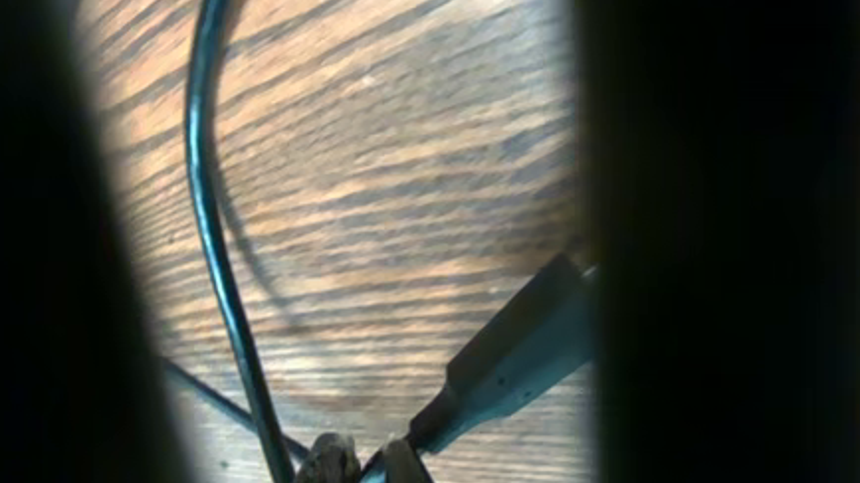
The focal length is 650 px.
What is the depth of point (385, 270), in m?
0.13
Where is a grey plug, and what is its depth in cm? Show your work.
Pixel: (522, 357)
Edge pixels: (476, 334), (539, 397)
Size in the image = sqrt((539 - 476)^2 + (397 - 334)^2) = 89 px
Actual size ≈ 1.6 cm
Depth = focal length * actual size / size in the image = 650 * 1.6 / 89 = 11.7 cm
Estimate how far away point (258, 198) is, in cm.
13.6
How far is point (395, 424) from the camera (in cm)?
15.4
